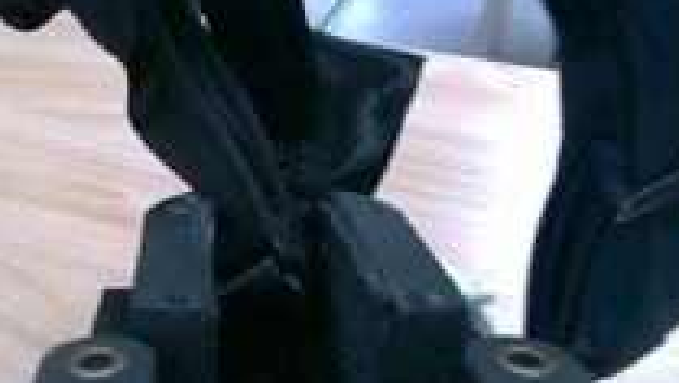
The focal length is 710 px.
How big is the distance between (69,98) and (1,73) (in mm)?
57

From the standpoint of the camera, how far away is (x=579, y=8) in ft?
0.460

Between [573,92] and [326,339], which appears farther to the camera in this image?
[573,92]

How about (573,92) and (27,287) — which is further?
(27,287)

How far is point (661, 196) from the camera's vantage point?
0.126m

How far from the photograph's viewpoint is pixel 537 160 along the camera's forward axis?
350 millimetres

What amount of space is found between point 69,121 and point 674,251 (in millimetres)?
291

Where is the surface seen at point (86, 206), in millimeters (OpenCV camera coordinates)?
(-113, 6, 301)

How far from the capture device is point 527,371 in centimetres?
7.1

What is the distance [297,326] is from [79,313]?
18.9cm

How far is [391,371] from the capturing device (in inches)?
2.87

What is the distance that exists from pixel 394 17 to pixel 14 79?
5.547 feet

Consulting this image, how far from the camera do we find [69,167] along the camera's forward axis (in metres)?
0.323

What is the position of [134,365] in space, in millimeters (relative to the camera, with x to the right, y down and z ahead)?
(-19, 17, 65)

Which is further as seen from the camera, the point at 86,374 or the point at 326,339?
the point at 326,339

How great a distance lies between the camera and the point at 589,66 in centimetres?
14.3

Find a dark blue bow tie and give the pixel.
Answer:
(628, 73)

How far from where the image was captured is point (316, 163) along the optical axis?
0.329ft
